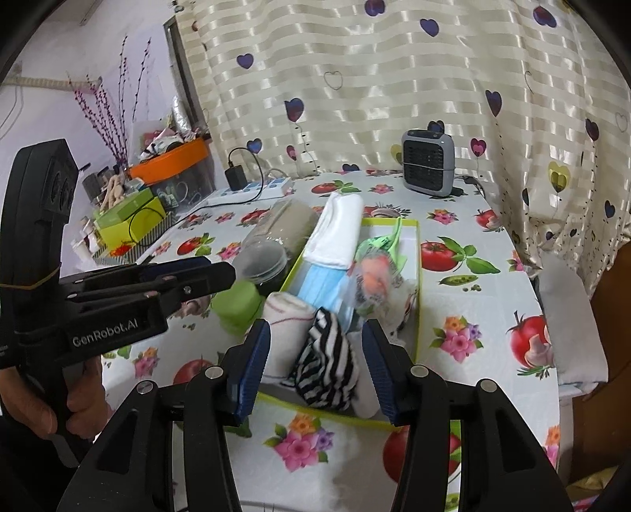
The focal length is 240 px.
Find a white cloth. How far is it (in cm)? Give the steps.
Pixel: (331, 244)
Endpoints: (317, 224), (359, 235)
Apparent span = √((359 − 317)² + (235 − 224)²) = 43 px
Actual span ≈ 4.7 cm
Depth = focal length × actual span / apparent span = 240 × 4.7 / 43 = 26.2 cm
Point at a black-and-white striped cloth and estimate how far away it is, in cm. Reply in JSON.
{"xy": [327, 372], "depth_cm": 15.6}
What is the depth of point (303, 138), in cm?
59.7
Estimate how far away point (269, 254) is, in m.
0.294
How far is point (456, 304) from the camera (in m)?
0.243
